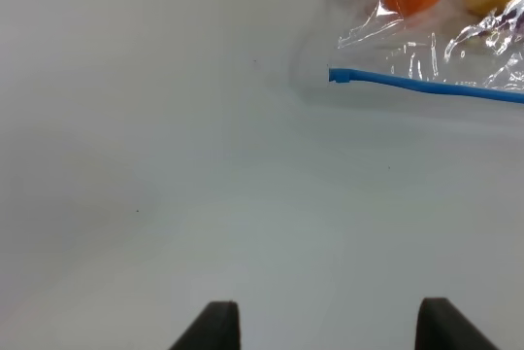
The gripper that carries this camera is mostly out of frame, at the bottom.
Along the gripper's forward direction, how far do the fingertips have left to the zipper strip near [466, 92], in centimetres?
40.4
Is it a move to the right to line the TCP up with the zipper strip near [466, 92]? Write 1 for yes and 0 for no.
1
